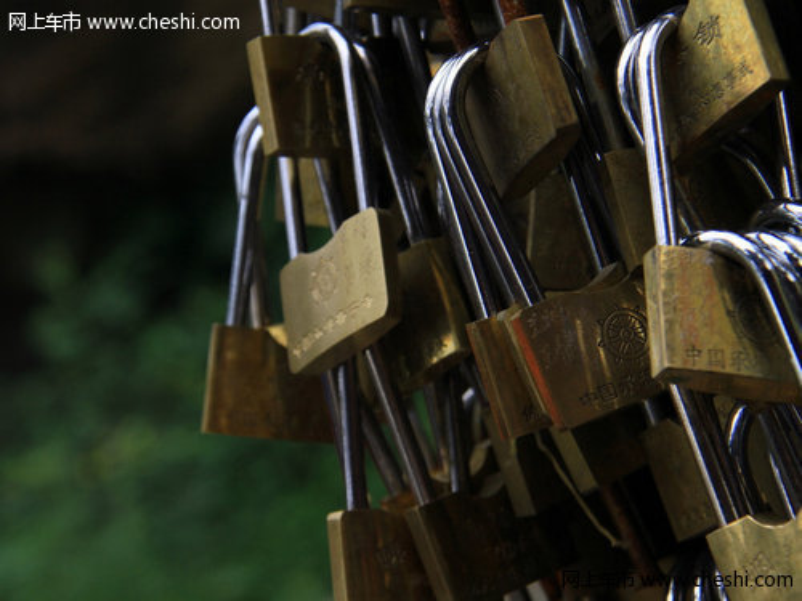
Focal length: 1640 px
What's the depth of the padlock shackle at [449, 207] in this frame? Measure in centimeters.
~51.5 centimeters
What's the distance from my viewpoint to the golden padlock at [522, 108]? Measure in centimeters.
~49.3 centimeters
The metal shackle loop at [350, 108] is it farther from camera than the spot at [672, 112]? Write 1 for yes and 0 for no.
1
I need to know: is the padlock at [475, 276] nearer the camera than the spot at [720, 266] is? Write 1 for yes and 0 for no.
0
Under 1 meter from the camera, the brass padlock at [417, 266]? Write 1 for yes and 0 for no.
1
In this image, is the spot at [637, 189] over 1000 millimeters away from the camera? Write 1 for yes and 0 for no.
0
